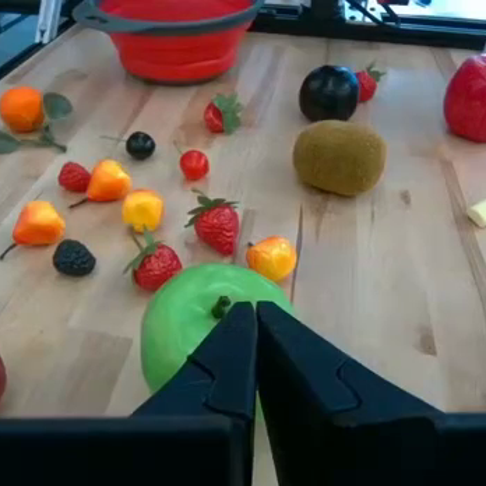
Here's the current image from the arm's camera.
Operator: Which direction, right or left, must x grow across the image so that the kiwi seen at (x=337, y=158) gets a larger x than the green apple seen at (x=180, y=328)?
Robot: Right.
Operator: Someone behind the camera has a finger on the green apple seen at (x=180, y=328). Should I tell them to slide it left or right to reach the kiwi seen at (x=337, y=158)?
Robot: Right.
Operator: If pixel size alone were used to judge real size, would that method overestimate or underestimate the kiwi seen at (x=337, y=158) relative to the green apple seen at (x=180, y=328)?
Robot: Underestimate.
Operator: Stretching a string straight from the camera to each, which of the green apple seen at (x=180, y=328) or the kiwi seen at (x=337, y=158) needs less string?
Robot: The green apple.
